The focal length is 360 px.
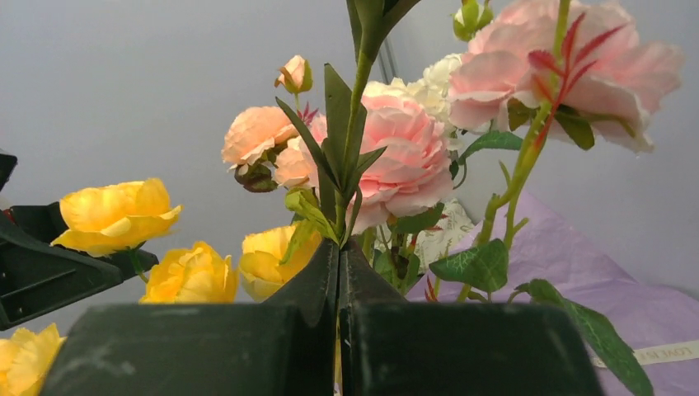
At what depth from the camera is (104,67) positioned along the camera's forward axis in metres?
0.592

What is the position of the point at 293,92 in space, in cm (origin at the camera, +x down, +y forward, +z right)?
(-9.6, 31.2, -4.5)

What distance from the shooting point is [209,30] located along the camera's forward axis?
0.654 m

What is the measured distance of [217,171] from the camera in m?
0.700

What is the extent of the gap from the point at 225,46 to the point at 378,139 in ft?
2.062

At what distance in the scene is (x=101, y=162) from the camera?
0.613 m

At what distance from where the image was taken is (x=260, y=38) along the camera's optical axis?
2.281ft

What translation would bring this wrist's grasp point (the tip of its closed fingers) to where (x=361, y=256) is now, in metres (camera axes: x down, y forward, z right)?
(0.000, -0.031, 0.008)

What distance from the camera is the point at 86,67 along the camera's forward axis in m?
0.582

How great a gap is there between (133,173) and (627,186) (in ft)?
2.657

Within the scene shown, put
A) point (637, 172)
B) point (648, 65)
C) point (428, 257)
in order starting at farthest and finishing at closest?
point (428, 257) > point (637, 172) > point (648, 65)

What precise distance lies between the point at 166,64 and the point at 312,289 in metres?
0.680

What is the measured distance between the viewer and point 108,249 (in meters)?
0.184

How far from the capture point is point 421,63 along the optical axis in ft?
2.510

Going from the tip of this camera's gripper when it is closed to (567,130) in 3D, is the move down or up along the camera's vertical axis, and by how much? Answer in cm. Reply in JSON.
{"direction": "up", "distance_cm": 4.5}

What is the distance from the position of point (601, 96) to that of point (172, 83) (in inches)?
26.79

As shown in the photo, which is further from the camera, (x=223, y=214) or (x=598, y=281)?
(x=223, y=214)

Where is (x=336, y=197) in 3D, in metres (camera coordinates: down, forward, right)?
(-0.002, 0.123, -0.003)

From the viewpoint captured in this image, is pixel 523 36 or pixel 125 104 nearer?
pixel 523 36

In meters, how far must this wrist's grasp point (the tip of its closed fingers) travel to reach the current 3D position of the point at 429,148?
0.058

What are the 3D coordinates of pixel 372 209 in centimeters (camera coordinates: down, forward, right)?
(0.3, 16.2, 1.3)

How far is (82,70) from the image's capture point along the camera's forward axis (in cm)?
58.0

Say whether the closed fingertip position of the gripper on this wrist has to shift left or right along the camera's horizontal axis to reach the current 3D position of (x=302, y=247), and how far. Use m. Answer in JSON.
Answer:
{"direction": "left", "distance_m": 0.021}

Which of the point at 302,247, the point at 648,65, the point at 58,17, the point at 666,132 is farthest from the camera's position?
the point at 58,17

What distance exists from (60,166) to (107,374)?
0.724 m

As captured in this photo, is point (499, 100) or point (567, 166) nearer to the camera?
point (499, 100)

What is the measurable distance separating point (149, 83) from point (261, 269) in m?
0.578
